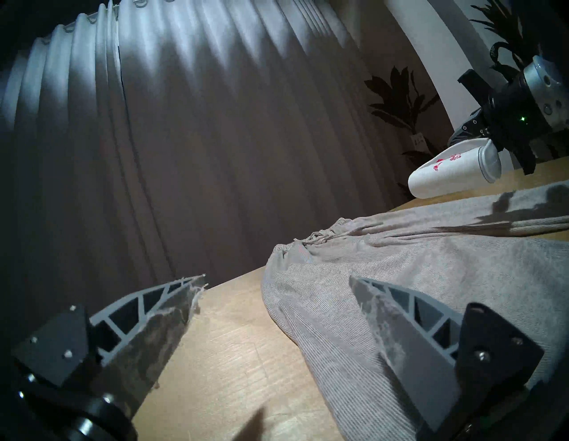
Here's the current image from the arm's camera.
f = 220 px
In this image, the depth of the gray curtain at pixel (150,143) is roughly 106.7 cm.
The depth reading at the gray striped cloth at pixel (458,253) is 20.7 cm.
